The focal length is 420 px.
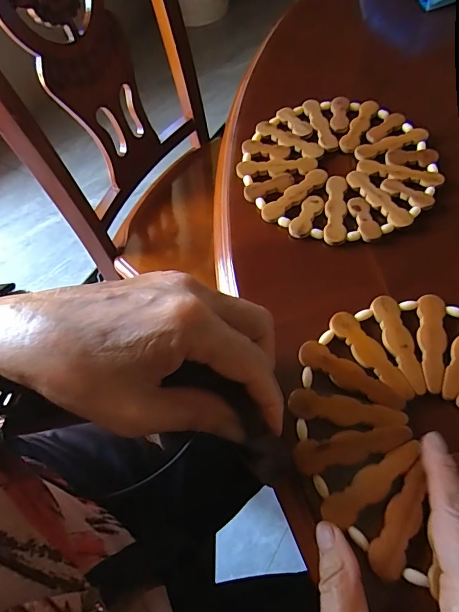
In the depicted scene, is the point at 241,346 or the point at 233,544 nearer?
the point at 241,346

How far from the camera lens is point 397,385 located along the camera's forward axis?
257 mm

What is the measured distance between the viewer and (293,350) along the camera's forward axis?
0.273 meters

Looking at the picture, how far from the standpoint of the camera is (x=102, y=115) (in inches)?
25.51

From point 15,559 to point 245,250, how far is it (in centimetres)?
23.9

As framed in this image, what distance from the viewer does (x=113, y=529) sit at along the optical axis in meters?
0.344

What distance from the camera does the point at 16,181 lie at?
1396mm

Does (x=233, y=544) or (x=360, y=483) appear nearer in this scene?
(x=360, y=483)

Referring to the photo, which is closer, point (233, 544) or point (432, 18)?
point (432, 18)

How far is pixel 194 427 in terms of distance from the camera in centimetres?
21.3

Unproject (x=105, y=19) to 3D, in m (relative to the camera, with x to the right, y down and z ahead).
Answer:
(-0.176, -0.406, 0.591)

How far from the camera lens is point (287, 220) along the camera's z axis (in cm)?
32.8

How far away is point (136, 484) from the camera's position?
1.295 ft

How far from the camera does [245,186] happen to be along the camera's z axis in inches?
13.72

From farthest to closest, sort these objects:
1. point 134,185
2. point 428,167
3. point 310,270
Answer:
point 134,185 → point 428,167 → point 310,270

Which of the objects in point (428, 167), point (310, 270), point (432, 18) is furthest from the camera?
point (432, 18)

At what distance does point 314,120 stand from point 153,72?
1359 mm

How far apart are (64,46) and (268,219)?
17.84 inches

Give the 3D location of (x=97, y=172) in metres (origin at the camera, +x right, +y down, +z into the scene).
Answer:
(-0.449, -0.455, 1.417)

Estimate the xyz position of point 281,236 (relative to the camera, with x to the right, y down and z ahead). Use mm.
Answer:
(41, -55, 328)

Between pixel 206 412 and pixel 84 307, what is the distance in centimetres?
7.9

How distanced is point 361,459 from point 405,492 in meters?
0.027

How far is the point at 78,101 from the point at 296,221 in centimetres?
46.9
